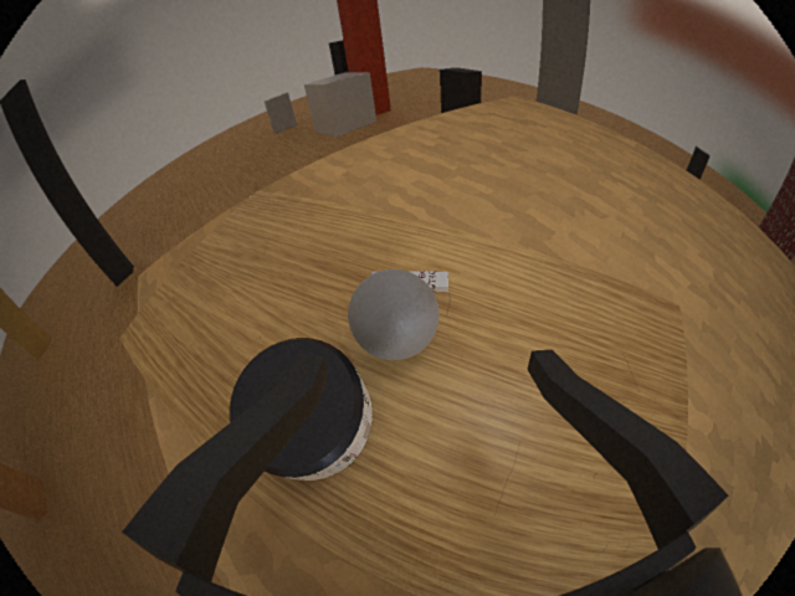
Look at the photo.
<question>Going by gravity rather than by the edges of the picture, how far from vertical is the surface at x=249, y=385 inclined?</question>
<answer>90°</answer>
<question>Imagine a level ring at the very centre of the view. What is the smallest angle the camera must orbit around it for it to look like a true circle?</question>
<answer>38°</answer>
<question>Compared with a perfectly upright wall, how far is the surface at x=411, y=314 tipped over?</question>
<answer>47°</answer>
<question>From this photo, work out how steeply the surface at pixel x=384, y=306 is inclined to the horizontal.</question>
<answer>25°</answer>
